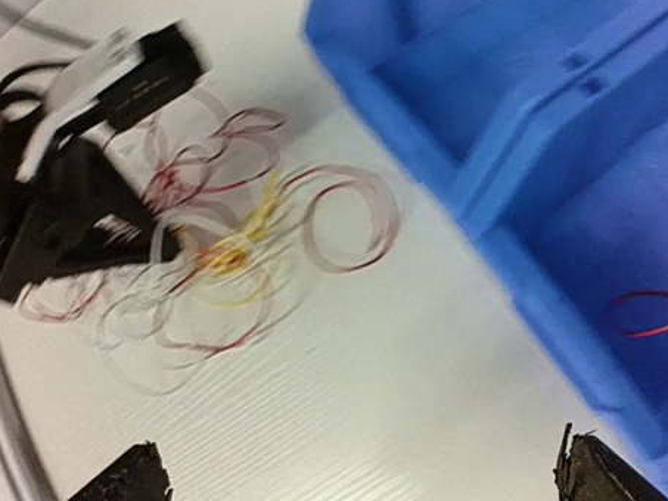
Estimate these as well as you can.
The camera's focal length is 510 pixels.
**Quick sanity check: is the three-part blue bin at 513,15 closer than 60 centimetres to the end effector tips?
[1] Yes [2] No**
[1]

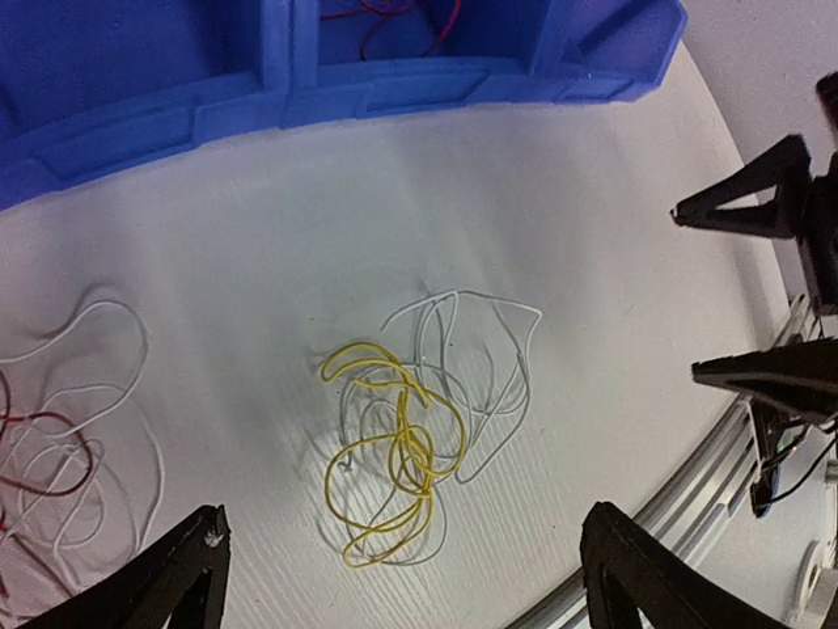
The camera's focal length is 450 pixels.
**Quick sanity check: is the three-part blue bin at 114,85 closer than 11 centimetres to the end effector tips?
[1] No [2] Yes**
[1]

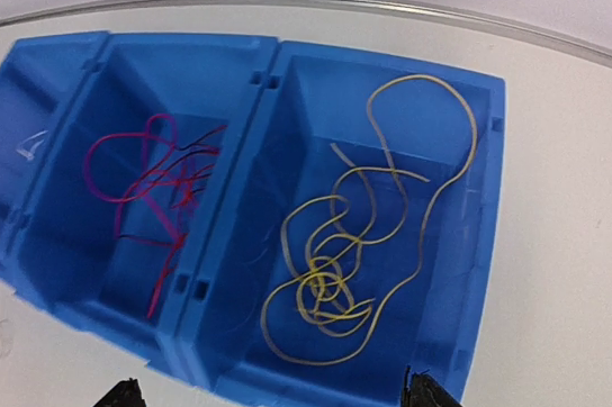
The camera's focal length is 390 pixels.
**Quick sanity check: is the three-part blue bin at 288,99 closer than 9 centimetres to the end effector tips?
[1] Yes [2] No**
[2]

